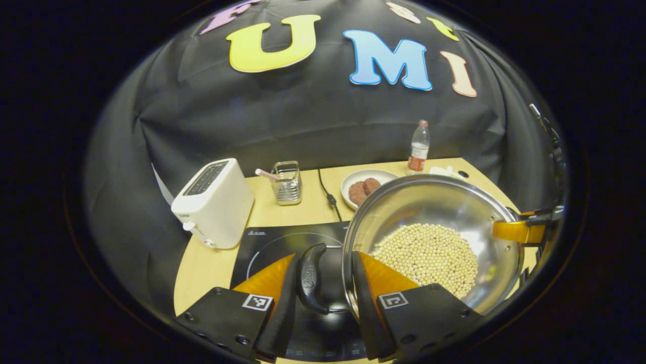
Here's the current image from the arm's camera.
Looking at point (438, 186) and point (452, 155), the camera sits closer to point (438, 186).
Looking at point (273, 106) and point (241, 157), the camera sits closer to point (273, 106).
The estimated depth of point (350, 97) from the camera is 50 cm.
